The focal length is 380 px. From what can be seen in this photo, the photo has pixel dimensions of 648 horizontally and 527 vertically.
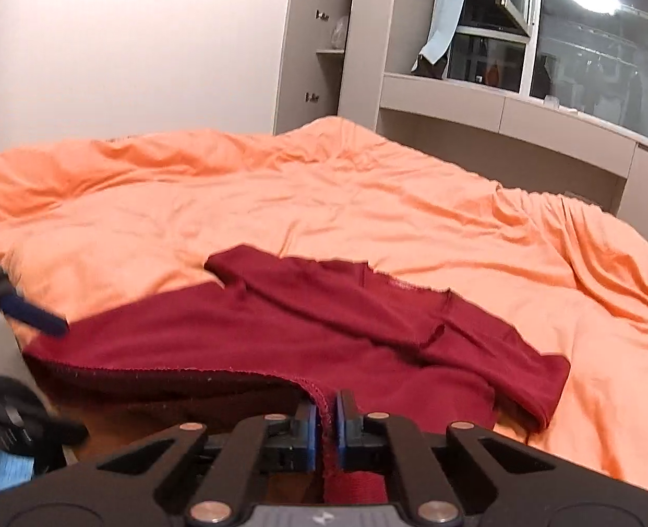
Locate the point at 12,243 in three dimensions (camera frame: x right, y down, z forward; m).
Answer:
(-0.529, -0.052, 0.505)

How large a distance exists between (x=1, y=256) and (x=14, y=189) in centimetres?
24.0

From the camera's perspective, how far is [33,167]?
66.9 cm

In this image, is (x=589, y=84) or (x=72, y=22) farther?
(x=589, y=84)

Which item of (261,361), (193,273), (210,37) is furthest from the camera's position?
(210,37)

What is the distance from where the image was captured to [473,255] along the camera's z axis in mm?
771

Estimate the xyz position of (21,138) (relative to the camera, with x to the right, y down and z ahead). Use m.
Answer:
(-1.271, -0.574, 1.211)

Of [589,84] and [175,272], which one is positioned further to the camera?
[589,84]

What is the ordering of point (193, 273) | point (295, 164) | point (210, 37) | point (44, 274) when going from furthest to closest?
point (210, 37)
point (295, 164)
point (193, 273)
point (44, 274)

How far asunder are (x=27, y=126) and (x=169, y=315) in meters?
1.543

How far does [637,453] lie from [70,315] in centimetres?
64.2

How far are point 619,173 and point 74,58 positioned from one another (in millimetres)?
2433

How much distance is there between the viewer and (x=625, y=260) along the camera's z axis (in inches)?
26.97

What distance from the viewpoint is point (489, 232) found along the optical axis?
91.0cm

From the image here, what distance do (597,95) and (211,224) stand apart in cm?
262.3

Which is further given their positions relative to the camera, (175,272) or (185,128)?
(185,128)

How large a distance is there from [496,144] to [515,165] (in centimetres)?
14.9

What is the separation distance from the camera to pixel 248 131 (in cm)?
212.1

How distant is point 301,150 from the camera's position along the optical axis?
1.334 meters

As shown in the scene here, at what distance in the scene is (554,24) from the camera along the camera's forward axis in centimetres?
197.5

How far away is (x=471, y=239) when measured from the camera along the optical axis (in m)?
0.876

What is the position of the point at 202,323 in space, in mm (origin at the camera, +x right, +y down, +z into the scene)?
(-121, 58, 369)

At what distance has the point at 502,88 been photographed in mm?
2220
